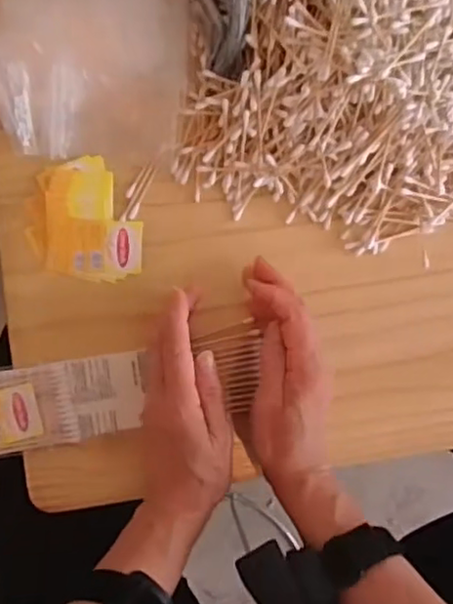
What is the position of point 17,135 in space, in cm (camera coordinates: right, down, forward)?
(-15.3, -12.2, 46.0)

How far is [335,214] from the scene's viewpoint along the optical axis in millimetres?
499

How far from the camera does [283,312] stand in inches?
17.33

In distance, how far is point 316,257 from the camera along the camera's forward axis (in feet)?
1.63

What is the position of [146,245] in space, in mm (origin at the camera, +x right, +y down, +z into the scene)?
(-61, -43, 483)

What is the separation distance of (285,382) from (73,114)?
245 mm

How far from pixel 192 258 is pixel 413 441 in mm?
232

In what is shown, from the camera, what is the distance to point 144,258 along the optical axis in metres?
0.48

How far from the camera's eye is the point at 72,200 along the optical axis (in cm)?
46.9

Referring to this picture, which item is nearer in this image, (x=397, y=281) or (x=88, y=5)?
(x=88, y=5)

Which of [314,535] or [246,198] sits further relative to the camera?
[246,198]

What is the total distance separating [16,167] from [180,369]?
0.20 m

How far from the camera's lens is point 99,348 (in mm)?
489

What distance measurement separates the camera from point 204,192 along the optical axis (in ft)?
1.59

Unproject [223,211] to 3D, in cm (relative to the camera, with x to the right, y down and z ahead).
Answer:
(-0.3, -7.0, 48.7)

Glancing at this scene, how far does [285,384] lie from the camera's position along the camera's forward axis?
16.94 inches

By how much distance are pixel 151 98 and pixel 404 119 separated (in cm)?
18.2

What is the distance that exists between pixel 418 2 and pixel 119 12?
20.4cm

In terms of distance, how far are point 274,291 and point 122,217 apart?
0.13 m

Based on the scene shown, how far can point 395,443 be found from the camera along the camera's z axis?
521 millimetres
